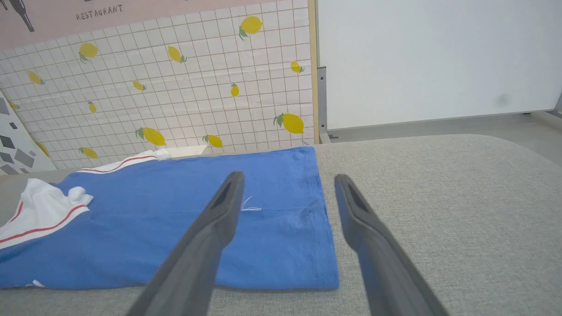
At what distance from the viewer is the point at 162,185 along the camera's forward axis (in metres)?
0.325

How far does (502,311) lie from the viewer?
0.508 feet

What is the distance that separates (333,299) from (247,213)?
126mm

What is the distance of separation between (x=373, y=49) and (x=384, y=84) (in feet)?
0.468

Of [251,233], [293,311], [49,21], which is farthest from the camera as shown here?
[49,21]

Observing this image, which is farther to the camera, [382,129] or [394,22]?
[382,129]

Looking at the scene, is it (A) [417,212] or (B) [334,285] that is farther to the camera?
(A) [417,212]

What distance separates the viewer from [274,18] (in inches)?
25.80

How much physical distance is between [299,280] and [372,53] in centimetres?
87.4

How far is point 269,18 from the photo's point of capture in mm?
655

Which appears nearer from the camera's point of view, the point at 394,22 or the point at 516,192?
the point at 516,192

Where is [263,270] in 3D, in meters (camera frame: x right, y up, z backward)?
(-0.015, -0.098, -0.197)

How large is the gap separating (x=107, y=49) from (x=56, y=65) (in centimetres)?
21.5

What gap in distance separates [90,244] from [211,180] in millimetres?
153

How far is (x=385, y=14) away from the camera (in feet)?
2.520

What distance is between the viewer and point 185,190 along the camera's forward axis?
309 mm

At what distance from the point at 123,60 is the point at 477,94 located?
52.21 inches

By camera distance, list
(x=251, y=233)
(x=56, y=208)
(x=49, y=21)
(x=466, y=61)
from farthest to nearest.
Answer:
(x=466, y=61), (x=49, y=21), (x=56, y=208), (x=251, y=233)

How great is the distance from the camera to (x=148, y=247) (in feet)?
0.754

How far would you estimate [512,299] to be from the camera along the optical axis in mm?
160

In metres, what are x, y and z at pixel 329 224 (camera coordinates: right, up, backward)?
(0.049, -0.069, -0.233)

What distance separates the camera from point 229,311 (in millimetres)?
171

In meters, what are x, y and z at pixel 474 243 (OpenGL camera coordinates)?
(0.176, -0.078, -0.202)
